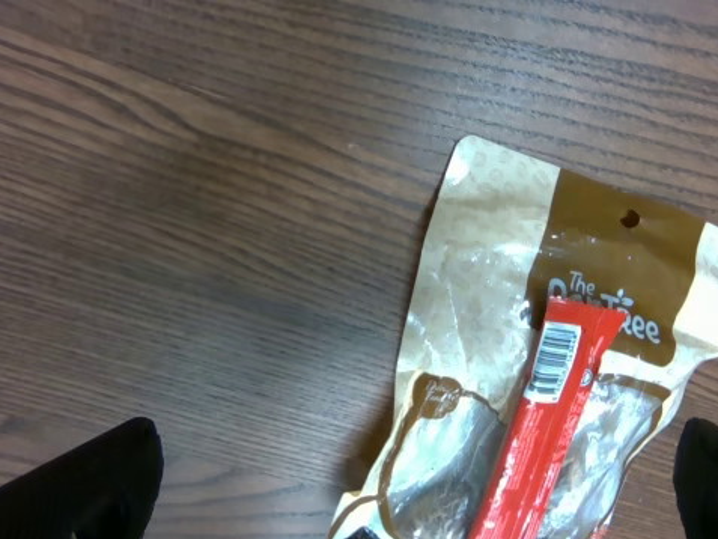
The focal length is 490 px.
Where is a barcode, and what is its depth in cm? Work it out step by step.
Position in the image: (562, 333)
Edges: (542, 401), (564, 325)
Apparent span = √((564 − 542)² + (401 − 325)²) = 79 px
True span ≈ 3.3 cm
Distance = focal length × true span ÷ apparent span = 490 × 3.3 ÷ 79 = 20.5 cm
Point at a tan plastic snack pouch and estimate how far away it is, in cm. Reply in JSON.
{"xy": [538, 234], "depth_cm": 19.9}
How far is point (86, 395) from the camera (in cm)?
21.9
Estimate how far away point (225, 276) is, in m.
0.205
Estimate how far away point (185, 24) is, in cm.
17.5
